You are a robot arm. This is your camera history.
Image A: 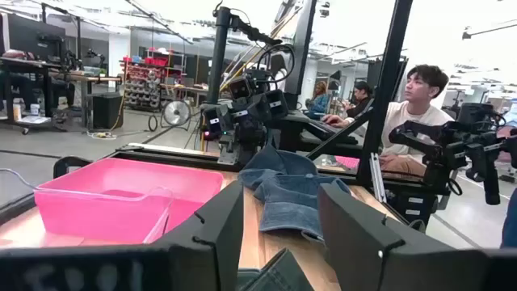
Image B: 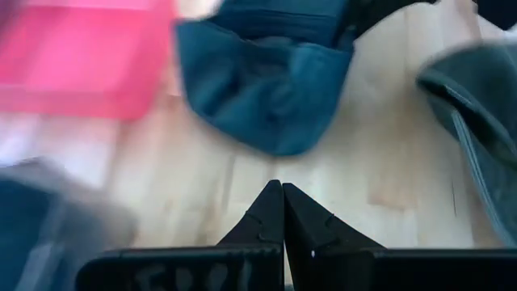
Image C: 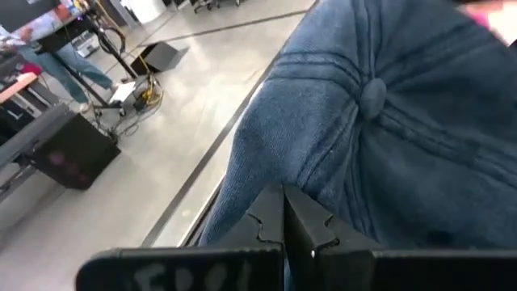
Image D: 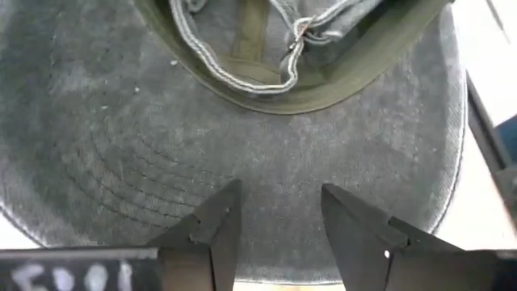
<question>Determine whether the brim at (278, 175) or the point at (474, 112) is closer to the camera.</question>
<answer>The brim at (278, 175).</answer>
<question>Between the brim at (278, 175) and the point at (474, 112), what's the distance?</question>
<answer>~0.4ft.</answer>
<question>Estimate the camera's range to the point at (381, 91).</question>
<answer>~0.4ft.</answer>
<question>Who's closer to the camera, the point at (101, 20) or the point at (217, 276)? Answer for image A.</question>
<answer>The point at (217, 276).</answer>
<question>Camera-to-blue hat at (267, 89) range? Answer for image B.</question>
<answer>~0.8ft.</answer>
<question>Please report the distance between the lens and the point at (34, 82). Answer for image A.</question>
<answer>~11.1ft.</answer>
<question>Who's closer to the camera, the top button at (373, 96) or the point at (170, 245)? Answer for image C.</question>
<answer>The top button at (373, 96).</answer>
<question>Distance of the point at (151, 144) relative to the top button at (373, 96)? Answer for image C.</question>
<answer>~7.7ft.</answer>
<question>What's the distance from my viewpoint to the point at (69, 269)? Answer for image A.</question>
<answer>~0.1ft.</answer>
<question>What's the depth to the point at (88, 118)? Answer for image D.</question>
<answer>~0.3ft.</answer>
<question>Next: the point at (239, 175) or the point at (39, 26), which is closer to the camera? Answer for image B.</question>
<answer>The point at (239, 175).</answer>
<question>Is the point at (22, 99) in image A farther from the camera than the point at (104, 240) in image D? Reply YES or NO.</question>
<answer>YES.</answer>
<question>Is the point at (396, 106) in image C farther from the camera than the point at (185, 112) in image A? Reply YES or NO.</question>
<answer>NO.</answer>
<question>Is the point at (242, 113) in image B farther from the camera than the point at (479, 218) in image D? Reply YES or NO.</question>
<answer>YES.</answer>
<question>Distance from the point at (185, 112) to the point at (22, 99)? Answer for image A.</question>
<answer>~6.6ft.</answer>
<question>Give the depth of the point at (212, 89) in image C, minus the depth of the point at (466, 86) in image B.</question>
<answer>7.4ft.</answer>
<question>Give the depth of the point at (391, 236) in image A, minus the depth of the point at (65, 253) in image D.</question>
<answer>0.1ft.</answer>
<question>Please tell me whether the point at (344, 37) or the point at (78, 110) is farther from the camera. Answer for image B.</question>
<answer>The point at (78, 110).</answer>
